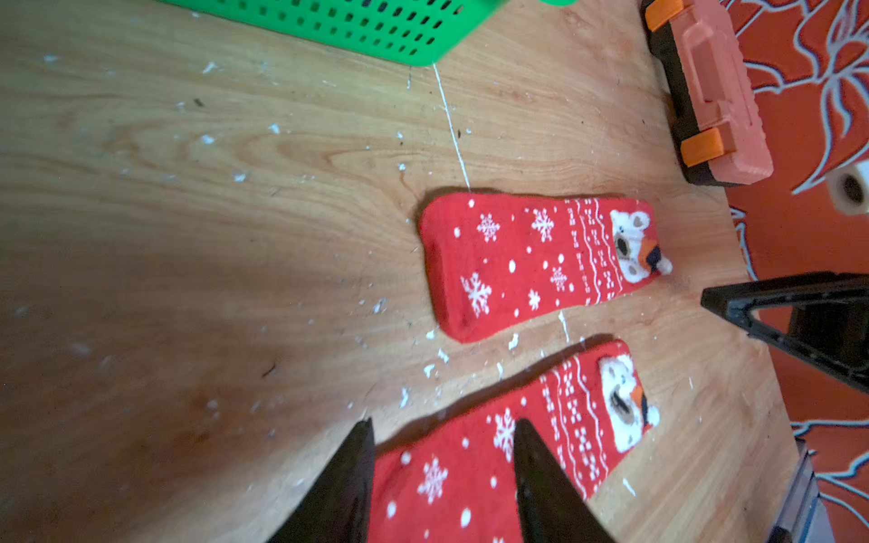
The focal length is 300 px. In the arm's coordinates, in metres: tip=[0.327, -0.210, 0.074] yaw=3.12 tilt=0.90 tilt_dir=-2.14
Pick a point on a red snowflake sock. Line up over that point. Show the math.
Red snowflake sock: pixel (523, 257)
Going straight down, the gripper lands at: (374, 407)
Error right in the picture: about 0.095 m
Error up in the picture: about 0.079 m
Picture right, in the arm's axes = (cos(yaw), sin(yaw)) = (cos(3.12), sin(3.12)) = (-1.000, 0.022)
Picture up, in the arm's axes = (-sin(yaw), cos(yaw)) = (-0.022, -1.000)
Move = error right * picture right + error up * picture up = 0.095 * (-1.000, 0.022) + 0.079 * (-0.022, -1.000) = (-0.097, -0.077) m
New position = tip + move = (0.327, -0.210) + (-0.097, -0.077) = (0.230, -0.287) m
Length of the move = sqrt((-0.097)^2 + (-0.077)^2) = 0.124 m
Lined up to begin with (within 0.02 m)? 0.124 >= 0.02, so no
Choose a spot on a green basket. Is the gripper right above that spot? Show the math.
Green basket: pixel (403, 30)
Going straight down, the gripper lands at: (374, 407)
Error right in the picture: about -0.009 m, ignoring height (the point only appears right of the landing spot because of the viewpoint)
Error up in the picture: about 0.166 m
Picture right, in the arm's axes = (cos(yaw), sin(yaw)) = (cos(3.12), sin(3.12)) = (-1.000, 0.022)
Picture up, in the arm's axes = (-sin(yaw), cos(yaw)) = (-0.022, -1.000)
Move = error right * picture right + error up * picture up = -0.009 * (-1.000, 0.022) + 0.166 * (-0.022, -1.000) = (0.005, -0.166) m
New position = tip + move = (0.327, -0.210) + (0.005, -0.166) = (0.332, -0.376) m
Length of the move = sqrt(0.005^2 + (-0.166)^2) = 0.166 m
Lined up (within 0.02 m)? 0.166 >= 0.02, so no
